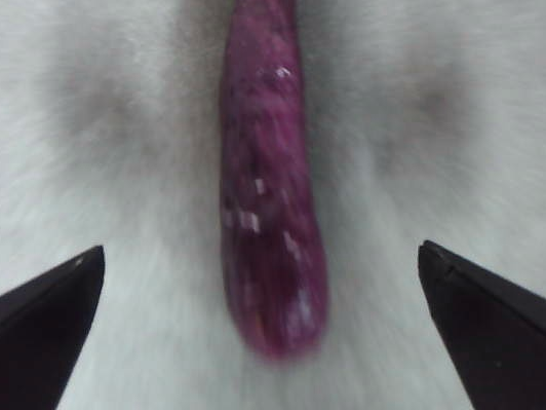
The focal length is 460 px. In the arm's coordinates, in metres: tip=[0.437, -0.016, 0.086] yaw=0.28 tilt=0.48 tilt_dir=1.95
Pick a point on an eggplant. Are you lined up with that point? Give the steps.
Eggplant: at (266, 184)
Spot straight below the gripper: (268, 250)
Error right in the picture ≈ 0.000 m
Error up in the picture ≈ 0.025 m
Picture right, in the arm's axes = (cos(yaw), sin(yaw)) = (cos(0.28), sin(0.28)) = (0.961, 0.276)
Picture up, in the arm's axes = (-sin(yaw), cos(yaw)) = (-0.276, 0.961)
Move = error right × picture right + error up × picture up = 0.000 × (0.961, 0.276) + 0.025 × (-0.276, 0.961) = (-0.007, 0.024) m
Target = tip + move = (0.437, -0.016) + (-0.007, 0.024) = (0.430, 0.008) m
Distance to move = √((-0.007)² + 0.024²) = 0.025 m
Lined up (within 0.02 m)? 0.025 ≥ 0.02, so no
